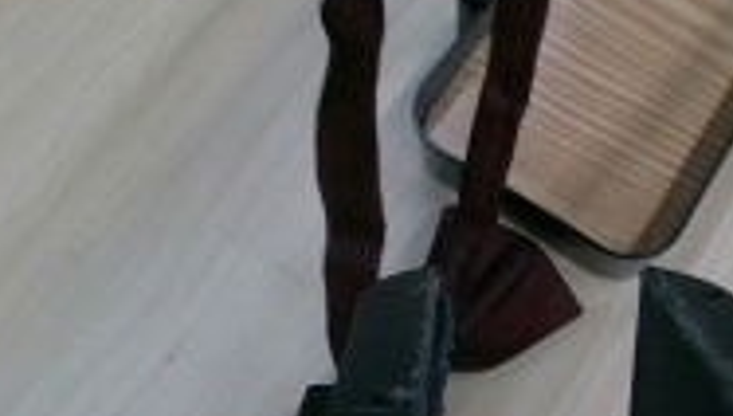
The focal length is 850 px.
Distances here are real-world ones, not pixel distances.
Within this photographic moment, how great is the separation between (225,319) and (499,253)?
98mm

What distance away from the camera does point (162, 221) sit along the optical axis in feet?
1.037

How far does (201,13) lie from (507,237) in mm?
148

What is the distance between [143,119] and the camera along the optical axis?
0.330m

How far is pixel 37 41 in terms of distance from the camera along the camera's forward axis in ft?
1.134

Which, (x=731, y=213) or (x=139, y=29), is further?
(x=139, y=29)

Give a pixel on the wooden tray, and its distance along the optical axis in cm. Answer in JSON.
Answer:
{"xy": [664, 33], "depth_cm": 31.0}

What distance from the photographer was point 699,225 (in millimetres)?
294

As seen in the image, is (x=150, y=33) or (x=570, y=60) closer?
(x=570, y=60)

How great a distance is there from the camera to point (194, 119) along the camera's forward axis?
32.8 cm

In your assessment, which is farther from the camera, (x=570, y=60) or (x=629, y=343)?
(x=570, y=60)

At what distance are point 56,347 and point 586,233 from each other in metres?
0.187

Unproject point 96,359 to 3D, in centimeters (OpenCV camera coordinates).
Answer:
(-9.2, 5.3, 30.2)

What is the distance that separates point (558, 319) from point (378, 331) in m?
0.204

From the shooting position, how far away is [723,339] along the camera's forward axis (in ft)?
0.269

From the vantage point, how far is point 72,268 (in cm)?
31.4

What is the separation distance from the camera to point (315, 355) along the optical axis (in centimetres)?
29.3

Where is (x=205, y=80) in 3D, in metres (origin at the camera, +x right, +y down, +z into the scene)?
(-0.059, -0.047, 0.333)
